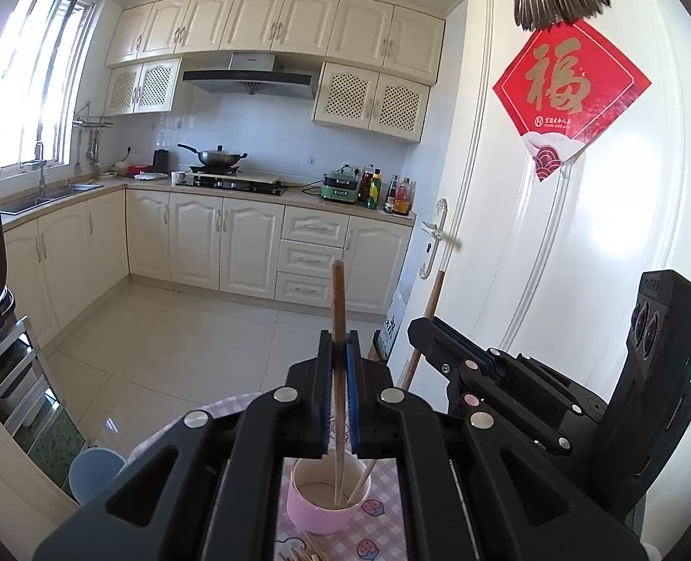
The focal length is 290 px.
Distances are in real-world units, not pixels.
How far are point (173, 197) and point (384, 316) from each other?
1.684m

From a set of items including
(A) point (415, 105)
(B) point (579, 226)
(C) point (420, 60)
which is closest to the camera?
(B) point (579, 226)

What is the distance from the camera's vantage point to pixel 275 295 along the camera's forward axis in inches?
76.82

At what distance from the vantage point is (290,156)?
6.732 feet

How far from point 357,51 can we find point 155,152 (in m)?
1.747

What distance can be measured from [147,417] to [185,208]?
1295mm

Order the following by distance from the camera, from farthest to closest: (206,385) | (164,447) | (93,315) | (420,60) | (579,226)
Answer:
(420,60), (93,315), (206,385), (579,226), (164,447)

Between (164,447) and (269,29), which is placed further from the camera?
(269,29)

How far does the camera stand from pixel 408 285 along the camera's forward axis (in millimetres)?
1417

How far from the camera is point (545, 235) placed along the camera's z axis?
0.439 m

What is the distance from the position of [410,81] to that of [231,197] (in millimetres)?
1446

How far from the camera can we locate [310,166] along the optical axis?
2.100m

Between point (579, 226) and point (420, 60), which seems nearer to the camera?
point (579, 226)

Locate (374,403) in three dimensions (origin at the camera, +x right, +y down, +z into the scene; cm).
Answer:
(0.9, 3.7, 8.1)

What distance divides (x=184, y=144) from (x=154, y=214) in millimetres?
720

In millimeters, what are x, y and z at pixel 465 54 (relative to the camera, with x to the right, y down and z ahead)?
(373, -679, 617)

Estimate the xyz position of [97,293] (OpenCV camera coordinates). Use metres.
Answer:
(-1.640, 0.109, 1.383)

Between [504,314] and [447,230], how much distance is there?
0.316 meters

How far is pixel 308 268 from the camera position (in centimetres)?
187.7

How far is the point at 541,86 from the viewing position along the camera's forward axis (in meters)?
0.389

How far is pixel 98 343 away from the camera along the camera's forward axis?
116.5 cm

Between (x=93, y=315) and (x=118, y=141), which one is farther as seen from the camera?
(x=118, y=141)

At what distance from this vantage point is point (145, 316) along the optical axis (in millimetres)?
1521
